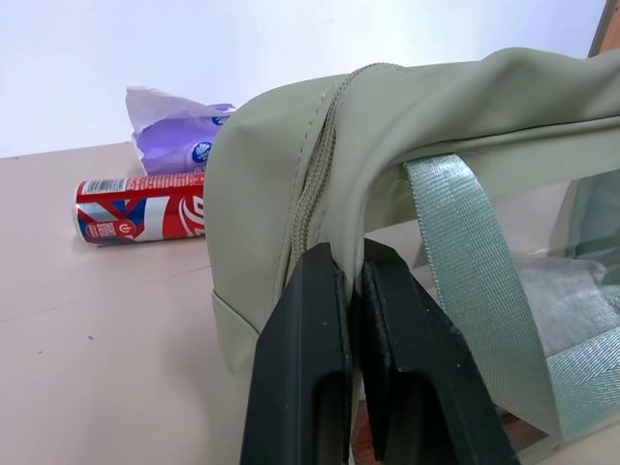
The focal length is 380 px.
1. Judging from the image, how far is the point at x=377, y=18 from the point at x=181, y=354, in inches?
27.1 in
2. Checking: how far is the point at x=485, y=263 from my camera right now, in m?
0.095 m
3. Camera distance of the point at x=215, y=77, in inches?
24.1 in
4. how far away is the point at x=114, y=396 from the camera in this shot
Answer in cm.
20.2 cm
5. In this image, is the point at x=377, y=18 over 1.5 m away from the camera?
No
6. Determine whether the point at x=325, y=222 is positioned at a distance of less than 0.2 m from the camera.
Yes
